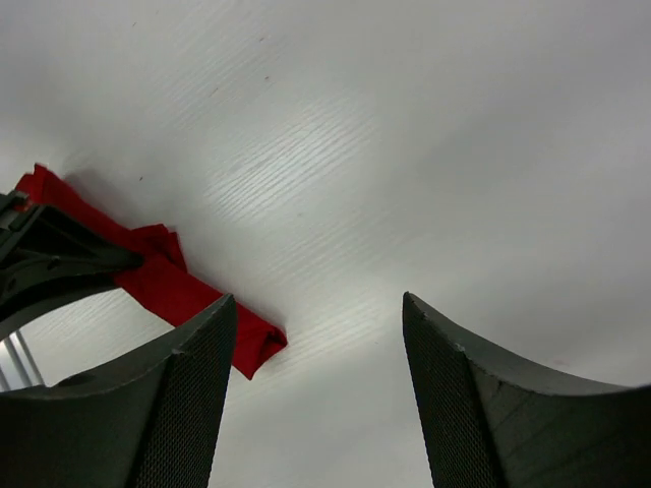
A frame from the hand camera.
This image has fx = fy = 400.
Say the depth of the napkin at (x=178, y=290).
31.9 cm.
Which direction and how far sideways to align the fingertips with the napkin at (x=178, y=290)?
11.4 cm to the left.
